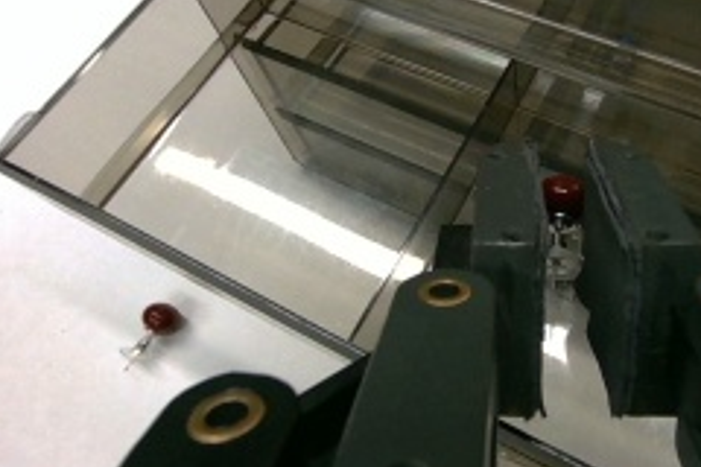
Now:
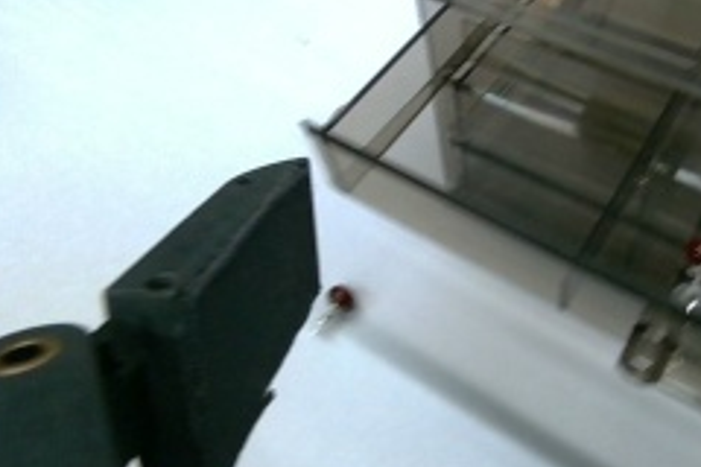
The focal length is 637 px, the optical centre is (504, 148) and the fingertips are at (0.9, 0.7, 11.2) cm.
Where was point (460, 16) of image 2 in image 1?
out of view
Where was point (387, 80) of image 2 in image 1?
[105, 69]
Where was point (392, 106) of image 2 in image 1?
[136, 104]
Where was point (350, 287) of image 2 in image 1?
[171, 304]
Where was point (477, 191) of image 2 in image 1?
[333, 167]
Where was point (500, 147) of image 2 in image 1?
[343, 120]
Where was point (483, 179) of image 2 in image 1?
[334, 155]
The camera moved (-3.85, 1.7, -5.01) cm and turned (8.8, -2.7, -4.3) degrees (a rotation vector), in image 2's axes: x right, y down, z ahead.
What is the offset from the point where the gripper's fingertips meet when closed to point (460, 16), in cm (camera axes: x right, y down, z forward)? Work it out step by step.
In image 1: out of view, so can't triangulate
Depth by eye: about 19.6 cm
Right of the camera = (x - centre x) * depth / focal length = (460 - 504) * 19.6 / 637 = -1.4 cm
Down from the camera = (y - centre y) * depth / focal length = (16 - 148) * 19.6 / 637 = -4.1 cm
Offset = (right, down, depth) - fingertips = (-1.4, -4.1, 19.6) - (0.9, 0.7, 11.2) = (-2.3, -4.8, 8.4) cm
Between the fingers? no
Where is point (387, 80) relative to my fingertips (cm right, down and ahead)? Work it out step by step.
In image 1: (105, 69)
Lens distortion: small
Corrected for the turn = (105, 69) rotated by (-8.8, 2.7, 4.3) degrees = (153, 141)
Parallax in x = 153 - 387 = -234 px
Pixels from centre = 153 - 504 = -351 px
Depth = (focal length * move right - pixels from centre * move ahead) / parallax = (637 * (-3.85) - (-351) * (-5.01)) / (-234) = (-2452.45 - 1758.51) / (-234) = -4210.96 / (-234) = 18.0 cm
Right of the camera = (x - centre x) * depth / focal length = (387 - 504) * 18.0 / 637 = -3.3 cm
Down from the camera = (y - centre y) * depth / focal length = (80 - 148) * 18.0 / 637 = -1.9 cm
Offset = (right, down, depth) - fingertips = (-3.3, -1.9, 18.0) - (0.9, 0.7, 11.2) = (-4.2, -2.6, 6.8) cm
Between the fingers? no
